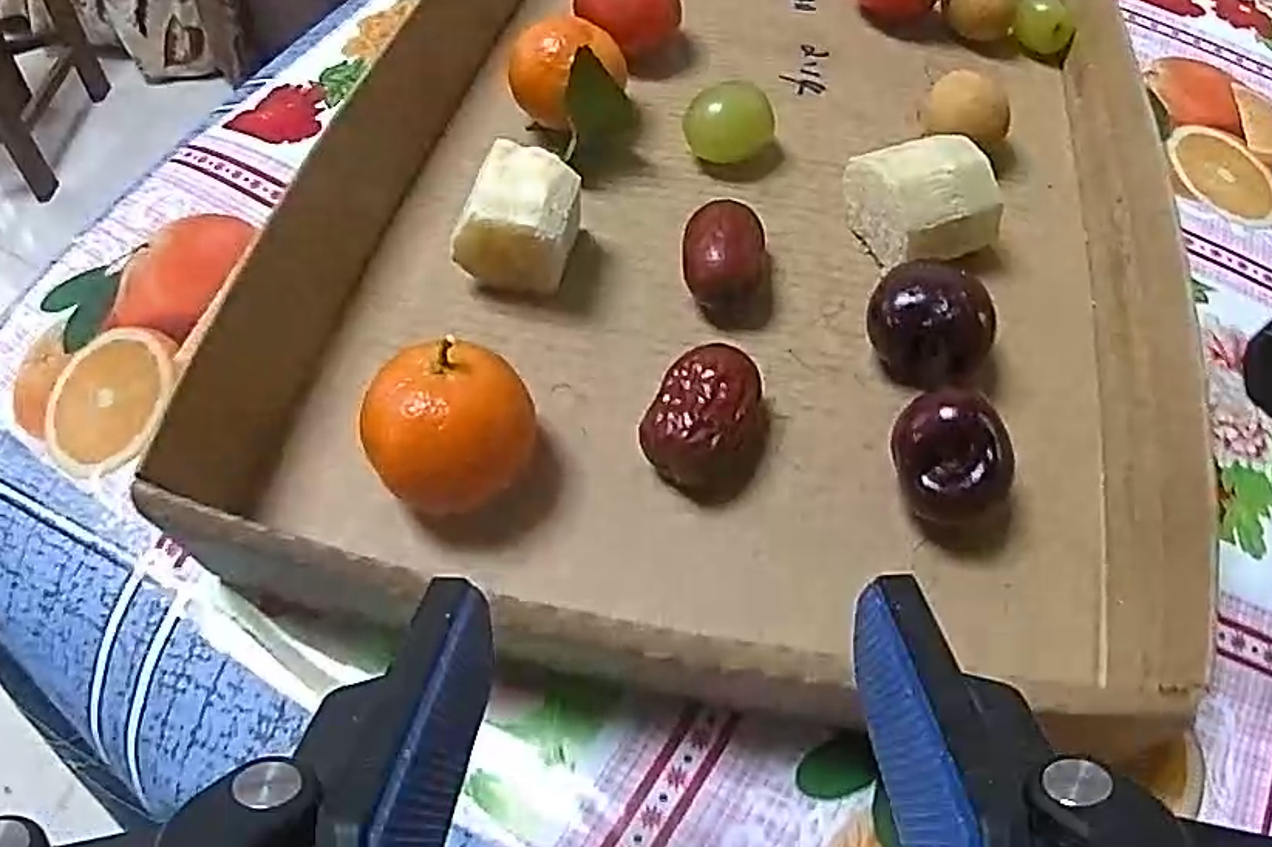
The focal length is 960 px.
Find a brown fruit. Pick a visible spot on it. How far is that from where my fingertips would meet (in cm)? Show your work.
Where the fingertips would meet: at (669, 603), depth ≈ 13.1 cm
Brown fruit: at (704, 424), depth ≈ 19.5 cm
Forward = object depth − fingertip depth = 19.5 − 13.1 = 6.4 cm
Right of the fingertips ≈ 0.7 cm
Down from the fingertips ≈ -2.1 cm
Distance = √(forward² + right² + down²) = √(6.4² + 0.7² + (-2.1)²) = 6.8 cm
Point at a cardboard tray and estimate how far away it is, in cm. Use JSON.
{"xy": [1082, 598], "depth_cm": 18.9}
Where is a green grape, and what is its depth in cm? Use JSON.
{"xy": [730, 118], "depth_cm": 25.2}
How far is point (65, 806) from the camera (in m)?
0.842
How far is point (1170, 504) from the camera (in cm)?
17.6
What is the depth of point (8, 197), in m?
1.495
